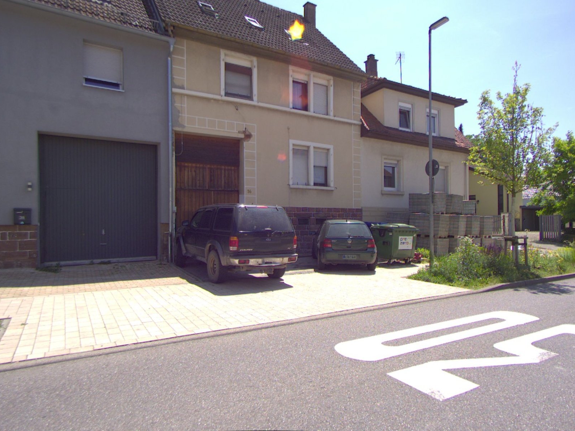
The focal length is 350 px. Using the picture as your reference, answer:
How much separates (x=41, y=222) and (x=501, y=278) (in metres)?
12.1

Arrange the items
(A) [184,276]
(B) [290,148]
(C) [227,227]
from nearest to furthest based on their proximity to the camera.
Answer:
(C) [227,227] < (A) [184,276] < (B) [290,148]

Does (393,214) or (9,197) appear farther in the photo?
(393,214)

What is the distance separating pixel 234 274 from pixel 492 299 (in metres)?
5.68

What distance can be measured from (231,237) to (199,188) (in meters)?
5.39

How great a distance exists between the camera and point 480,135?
11186 mm

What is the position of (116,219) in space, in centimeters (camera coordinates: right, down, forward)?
(-531, 11, 1069)

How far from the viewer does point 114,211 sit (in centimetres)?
1065

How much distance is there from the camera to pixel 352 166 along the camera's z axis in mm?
15490

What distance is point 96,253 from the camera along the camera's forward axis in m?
10.4

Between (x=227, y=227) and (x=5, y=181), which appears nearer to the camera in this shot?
(x=227, y=227)

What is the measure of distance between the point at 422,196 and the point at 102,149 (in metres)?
12.1

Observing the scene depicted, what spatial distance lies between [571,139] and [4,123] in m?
30.4

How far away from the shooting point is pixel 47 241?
970cm

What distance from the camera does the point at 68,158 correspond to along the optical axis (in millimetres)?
9991

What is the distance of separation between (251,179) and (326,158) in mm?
3752

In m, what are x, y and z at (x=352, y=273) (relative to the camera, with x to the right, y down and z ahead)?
(1.74, 1.49, 9.60)

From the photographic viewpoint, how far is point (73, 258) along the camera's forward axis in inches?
396

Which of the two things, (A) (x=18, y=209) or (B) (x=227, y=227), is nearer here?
(B) (x=227, y=227)

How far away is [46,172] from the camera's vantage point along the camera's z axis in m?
9.68

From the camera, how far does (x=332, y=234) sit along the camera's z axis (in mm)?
10084

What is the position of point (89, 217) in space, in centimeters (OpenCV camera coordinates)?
(-591, 5, 1026)

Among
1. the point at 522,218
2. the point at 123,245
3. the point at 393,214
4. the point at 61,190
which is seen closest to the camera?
the point at 61,190
